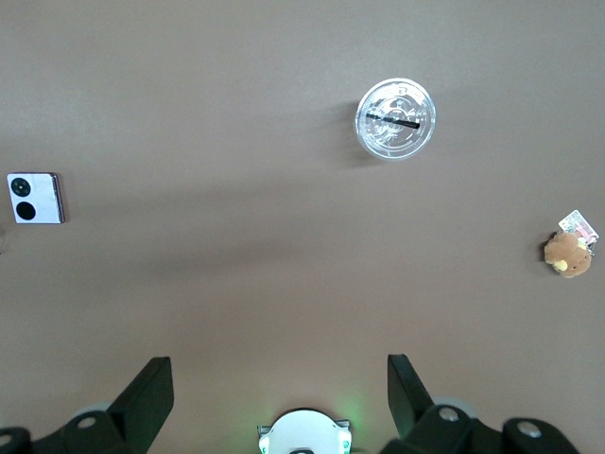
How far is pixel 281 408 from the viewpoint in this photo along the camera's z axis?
2.424ft

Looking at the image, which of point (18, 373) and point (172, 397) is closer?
point (172, 397)

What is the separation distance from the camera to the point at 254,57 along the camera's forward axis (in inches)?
21.97

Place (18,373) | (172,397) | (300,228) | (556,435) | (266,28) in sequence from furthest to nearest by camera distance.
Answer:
(18,373)
(300,228)
(266,28)
(172,397)
(556,435)

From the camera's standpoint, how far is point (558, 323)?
0.680 metres

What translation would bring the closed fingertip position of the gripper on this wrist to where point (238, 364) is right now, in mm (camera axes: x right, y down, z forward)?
(-118, 205, 547)

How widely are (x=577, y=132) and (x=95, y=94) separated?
773 millimetres

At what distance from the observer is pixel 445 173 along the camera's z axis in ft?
1.985

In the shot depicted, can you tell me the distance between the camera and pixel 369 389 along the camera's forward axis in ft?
2.378

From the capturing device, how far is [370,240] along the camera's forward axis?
0.639 meters

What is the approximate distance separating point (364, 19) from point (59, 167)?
0.547 meters

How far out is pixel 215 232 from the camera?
637 millimetres

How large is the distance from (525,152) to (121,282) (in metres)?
0.734

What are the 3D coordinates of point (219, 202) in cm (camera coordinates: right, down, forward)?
(-14.4, -4.3, 62.2)

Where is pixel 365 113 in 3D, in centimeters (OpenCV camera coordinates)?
(7.6, -14.4, 45.6)

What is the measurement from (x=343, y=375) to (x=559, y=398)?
1.436 ft

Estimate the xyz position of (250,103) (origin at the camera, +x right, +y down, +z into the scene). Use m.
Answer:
(-0.087, -0.198, 0.577)

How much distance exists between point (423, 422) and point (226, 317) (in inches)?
24.25

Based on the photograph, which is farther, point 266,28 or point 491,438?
point 266,28

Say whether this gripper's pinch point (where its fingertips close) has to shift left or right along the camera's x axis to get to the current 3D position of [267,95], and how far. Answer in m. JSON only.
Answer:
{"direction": "left", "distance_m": 0.048}

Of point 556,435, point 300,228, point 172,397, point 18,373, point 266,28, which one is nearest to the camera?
point 556,435

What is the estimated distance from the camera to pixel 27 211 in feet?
2.006

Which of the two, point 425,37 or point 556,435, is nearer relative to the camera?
point 556,435

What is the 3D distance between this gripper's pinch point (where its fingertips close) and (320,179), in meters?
0.470

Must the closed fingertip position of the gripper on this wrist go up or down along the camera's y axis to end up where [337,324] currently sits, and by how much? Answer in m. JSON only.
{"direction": "down", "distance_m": 0.121}

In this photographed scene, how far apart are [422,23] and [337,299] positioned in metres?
0.469

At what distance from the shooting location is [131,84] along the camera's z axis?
57.0 cm
